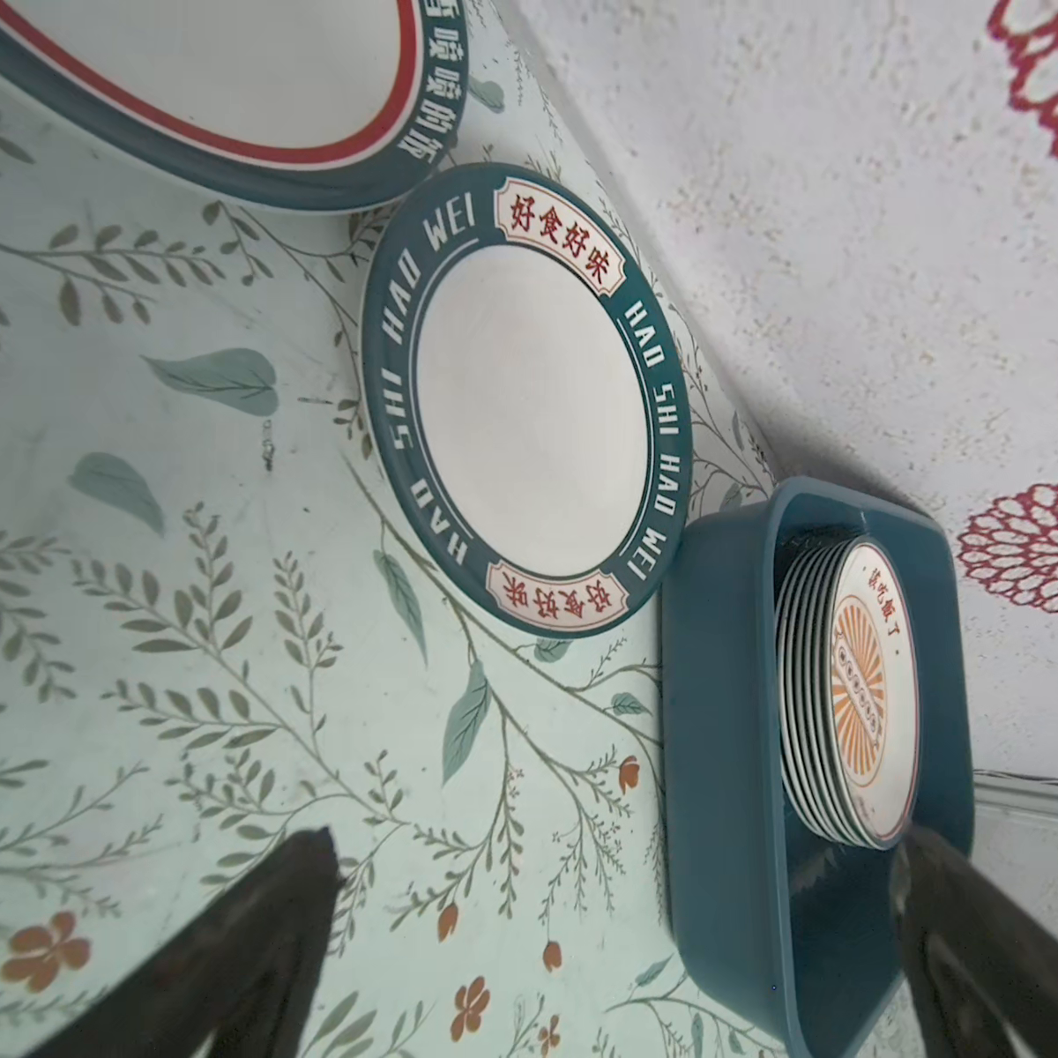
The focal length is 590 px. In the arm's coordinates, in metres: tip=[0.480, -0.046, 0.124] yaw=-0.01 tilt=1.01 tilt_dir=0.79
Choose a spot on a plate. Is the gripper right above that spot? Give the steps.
Plate: at (524, 383)
Where the gripper would land: (298, 766)
Error right in the picture ≈ 0.079 m
Error up in the picture ≈ 0.137 m
Picture right, in the arm's axes = (cos(yaw), sin(yaw)) = (cos(-0.01), sin(-0.01)) = (1.000, -0.010)
Picture up, in the arm's axes = (-sin(yaw), cos(yaw)) = (0.010, 1.000)
Move = error right × picture right + error up × picture up = 0.079 × (1.000, -0.010) + 0.137 × (0.010, 1.000) = (0.080, 0.136) m
Goal = tip + move = (0.480, -0.046) + (0.080, 0.136) = (0.560, 0.090) m
Length of the move = √(0.080² + 0.136²) = 0.158 m
Lined up (within 0.02 m)? 0.158 ≥ 0.02, so no
